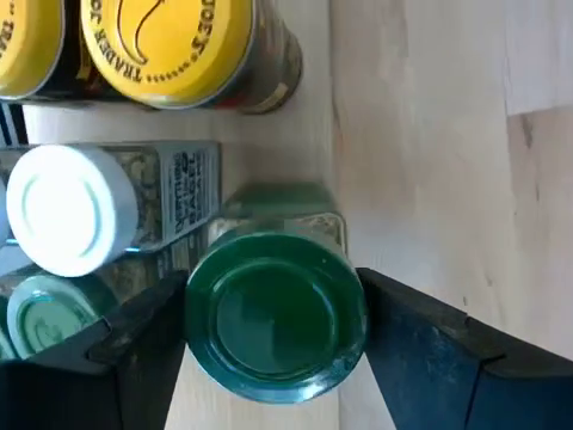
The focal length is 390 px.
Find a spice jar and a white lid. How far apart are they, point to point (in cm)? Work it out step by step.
Spice jar: at (108, 201), depth ≈ 12.0 cm
White lid: at (73, 204), depth ≈ 12.2 cm
Difference across the image ≈ 1.2 cm
Depth difference = 12.2 − 12.0 = 0.2 cm
Total distance = √(difference across the image² + depth difference²) = √(1.2² + 0.2²) = 1.2 cm
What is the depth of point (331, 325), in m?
0.084
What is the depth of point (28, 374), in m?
0.036
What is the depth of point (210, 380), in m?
0.251
